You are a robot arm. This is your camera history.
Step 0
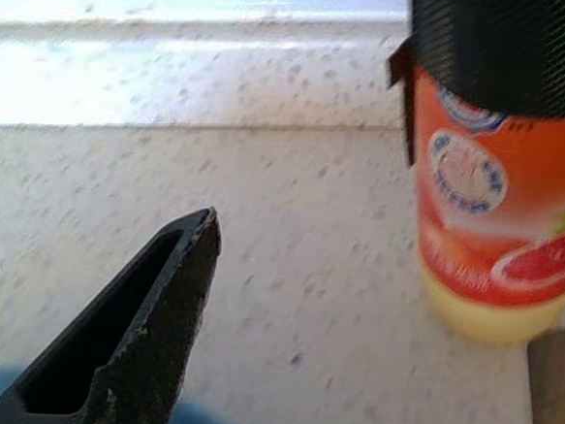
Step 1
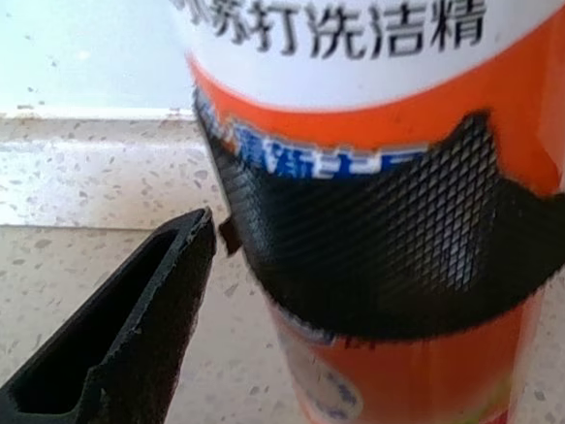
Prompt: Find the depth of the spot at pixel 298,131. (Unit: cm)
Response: About 7 centimetres from the camera.

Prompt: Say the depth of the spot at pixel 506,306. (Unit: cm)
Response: Approximately 9 centimetres.

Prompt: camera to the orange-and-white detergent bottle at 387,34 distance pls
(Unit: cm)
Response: I'd estimate 6 centimetres.

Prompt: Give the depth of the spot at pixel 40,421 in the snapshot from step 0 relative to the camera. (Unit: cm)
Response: 8 centimetres or so.

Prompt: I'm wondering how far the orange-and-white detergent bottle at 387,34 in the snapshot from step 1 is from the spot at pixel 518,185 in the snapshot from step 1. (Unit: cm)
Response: Around 3 centimetres, point to point.

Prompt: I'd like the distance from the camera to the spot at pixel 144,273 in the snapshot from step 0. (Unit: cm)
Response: Its depth is about 11 centimetres.

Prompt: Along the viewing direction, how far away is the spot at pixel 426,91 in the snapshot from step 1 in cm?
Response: About 6 centimetres.

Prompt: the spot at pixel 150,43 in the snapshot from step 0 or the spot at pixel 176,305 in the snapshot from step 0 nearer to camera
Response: Should be the spot at pixel 176,305 in the snapshot from step 0.

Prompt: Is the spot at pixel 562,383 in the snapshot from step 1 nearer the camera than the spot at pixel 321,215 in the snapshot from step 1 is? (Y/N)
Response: N.

